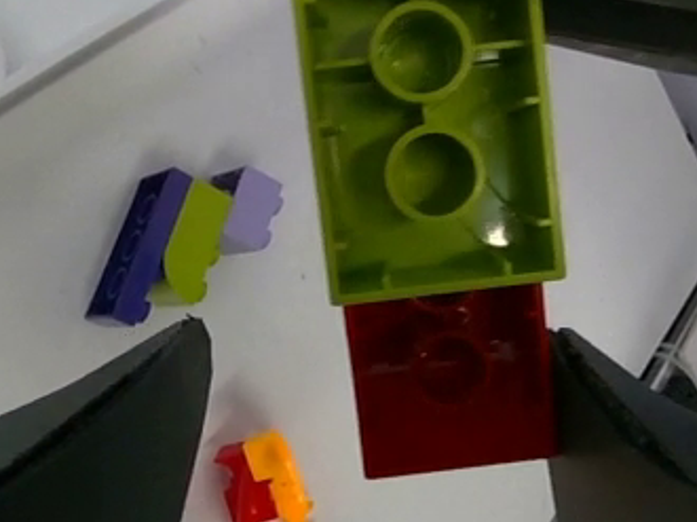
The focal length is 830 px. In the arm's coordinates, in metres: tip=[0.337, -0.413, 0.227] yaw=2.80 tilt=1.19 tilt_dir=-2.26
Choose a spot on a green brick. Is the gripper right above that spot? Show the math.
Green brick: pixel (427, 96)
Spot straight below the gripper: (369, 338)
Offset right in the image ≈ -0.025 m, ignoring height (the point only appears right of the landing spot because of the viewpoint)
Offset up in the image ≈ 0.027 m
Image right, in the arm's axes = (cos(yaw), sin(yaw)) = (cos(2.80), sin(2.80)) = (-0.942, 0.335)
Image up, in the arm's axes = (-sin(yaw), cos(yaw)) = (-0.335, -0.942)
Move = offset right · image right + offset up · image up = -0.025 · (-0.942, 0.335) + 0.027 · (-0.335, -0.942) = (0.015, -0.034) m
Target = tip + move = (0.337, -0.413) + (0.015, -0.034) = (0.352, -0.447) m
Length of the move = √(0.015² + (-0.034)²) = 0.037 m
Lined up (within 0.02 m)? 0.037 ≥ 0.02, so no
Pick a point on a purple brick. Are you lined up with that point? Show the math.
Purple brick: pixel (258, 197)
Spot straight below the gripper: (369, 338)
Offset right in the image ≈ 0.076 m, ignoring height (the point only appears left of the landing spot because of the viewpoint)
Offset up in the image ≈ 0.070 m
Image right, in the arm's axes = (cos(yaw), sin(yaw)) = (cos(2.80), sin(2.80)) = (-0.942, 0.335)
Image up, in the arm's axes = (-sin(yaw), cos(yaw)) = (-0.335, -0.942)
Move = offset right · image right + offset up · image up = 0.076 · (-0.942, 0.335) + 0.070 · (-0.335, -0.942) = (-0.095, -0.040) m
Target = tip + move = (0.337, -0.413) + (-0.095, -0.040) = (0.242, -0.453) m
Length of the move = √((-0.095)² + (-0.040)²) = 0.103 m
Lined up (within 0.02 m)? 0.103 ≥ 0.02, so no
